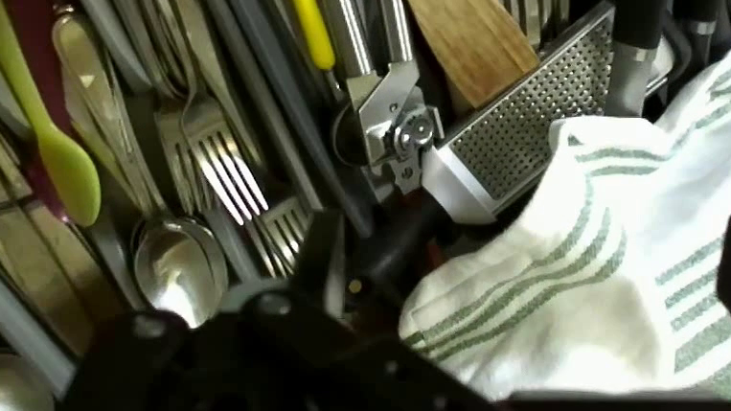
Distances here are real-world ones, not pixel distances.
I'd like to know the distance between point (506, 350) and point (39, 353). Tell me briefly. Answer: distance from point (506, 350) to point (39, 353) is roughly 27.0cm
Kindly provide the distance between point (119, 51) and point (70, 275). Tell me briefly. Answer: Measured in 3D, the distance from point (119, 51) to point (70, 275) is 14.7cm.
I'd like the distance from the camera to point (313, 121). Tell me briefly. Answer: The estimated depth of point (313, 121) from the camera is 40.7cm.
From this vantage point, how far off is point (70, 275)? Tell me briefly. Answer: In camera coordinates, point (70, 275) has a depth of 42.4cm.
Give the depth of point (39, 353) relative to the camera. Tell me briefly. Answer: The scene depth at point (39, 353) is 42.7cm.
In this picture, how far from the camera is point (51, 366)? Tell me briefly. Answer: By my estimate, point (51, 366) is 43.2cm from the camera.
